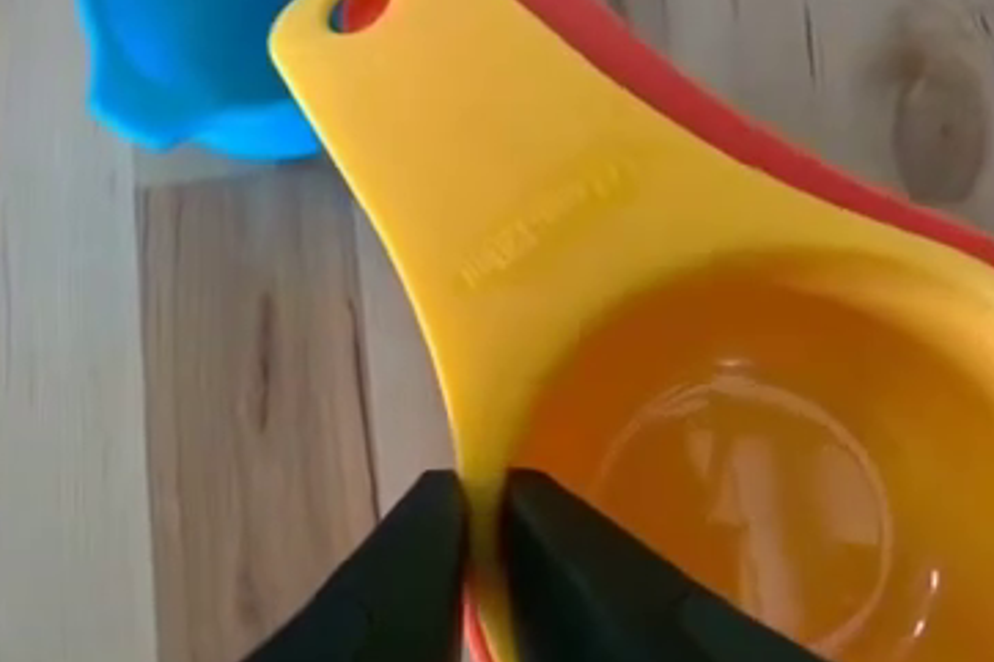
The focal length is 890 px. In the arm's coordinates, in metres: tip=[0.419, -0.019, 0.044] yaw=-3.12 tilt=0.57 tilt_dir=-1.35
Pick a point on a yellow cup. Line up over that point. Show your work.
Yellow cup: at (764, 451)
Going straight down, the gripper lands at: (504, 524)
Gap right in the picture ≈ 0.034 m
Gap up in the picture ≈ 0.007 m
Picture right, in the arm's axes = (cos(yaw), sin(yaw)) = (cos(-3.12), sin(-3.12)) = (-1.000, -0.022)
Picture up, in the arm's axes = (-sin(yaw), cos(yaw)) = (0.022, -1.000)
Move = gap right * picture right + gap up * picture up = 0.034 * (-1.000, -0.022) + 0.007 * (0.022, -1.000) = (-0.034, -0.008) m
New position = tip + move = (0.419, -0.019) + (-0.034, -0.008) = (0.385, -0.027) m
Length of the move = sqrt((-0.034)^2 + (-0.008)^2) = 0.035 m
Lined up to begin with (within 0.02 m)? 0.035 >= 0.02, so no
